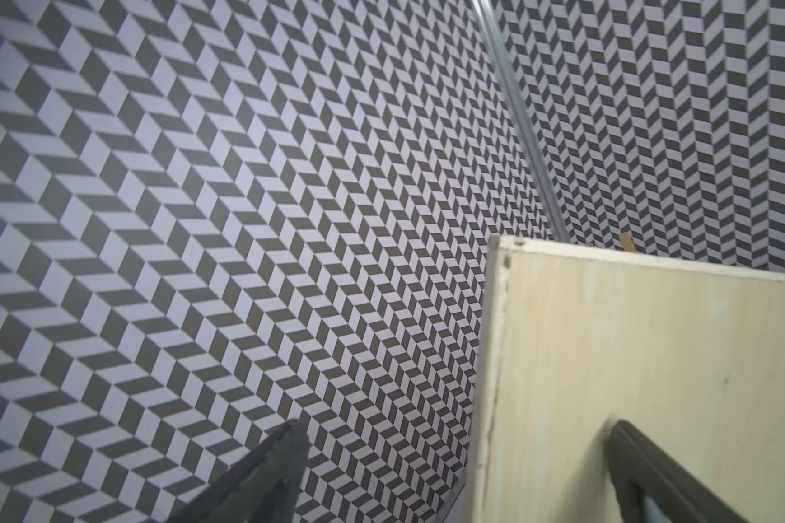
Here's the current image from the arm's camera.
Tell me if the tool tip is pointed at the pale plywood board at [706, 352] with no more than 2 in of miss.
no
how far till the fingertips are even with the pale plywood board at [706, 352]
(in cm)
Only counting the approach direction, the pale plywood board at [706, 352] is forward of the fingertip plane by 1.4 cm.
